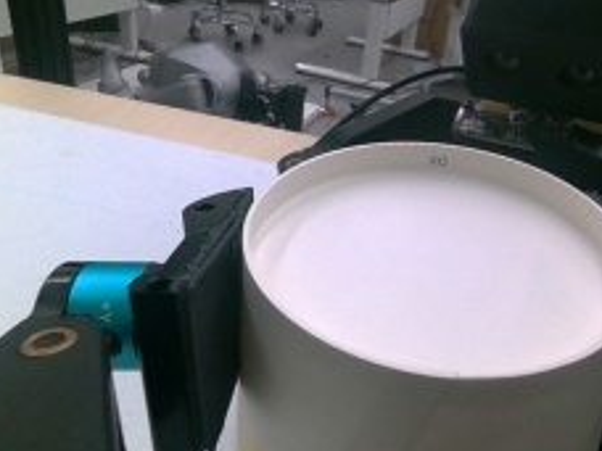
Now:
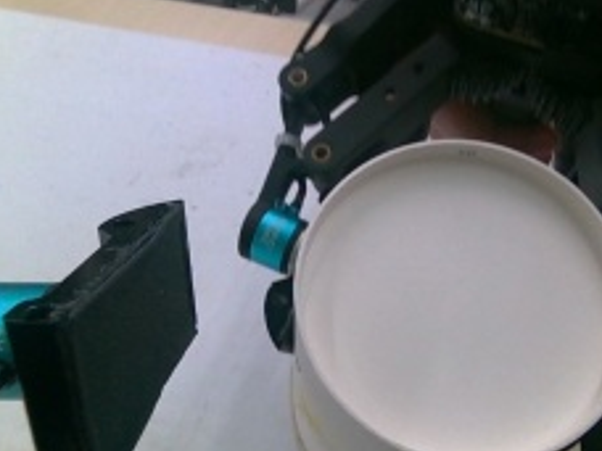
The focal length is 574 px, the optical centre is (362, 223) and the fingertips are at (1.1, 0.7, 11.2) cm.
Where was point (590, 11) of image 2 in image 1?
[572, 120]
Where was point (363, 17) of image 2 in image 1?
[359, 124]
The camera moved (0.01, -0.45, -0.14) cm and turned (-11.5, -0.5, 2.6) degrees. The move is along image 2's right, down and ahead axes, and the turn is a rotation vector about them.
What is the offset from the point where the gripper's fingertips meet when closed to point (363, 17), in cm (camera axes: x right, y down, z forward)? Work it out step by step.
In image 1: (359, 124)
Lens distortion: small, but the shift is too small to rely on once the turn is undone
Depth ≈ 14.5 cm
Right of the camera = (x − centre x) × depth ÷ focal length = (363 − 362) × 14.5 ÷ 574 = 0.0 cm
Down from the camera = (y − centre y) × depth ÷ focal length = (17 − 223) × 14.5 ÷ 574 = -5.2 cm
From the fingertips = (right, down, depth) − fingertips = (0.0, -5.2, 14.5) − (1.1, 0.7, 11.2) = (-1.1, -5.9, 3.3) cm
Between the fingers? no
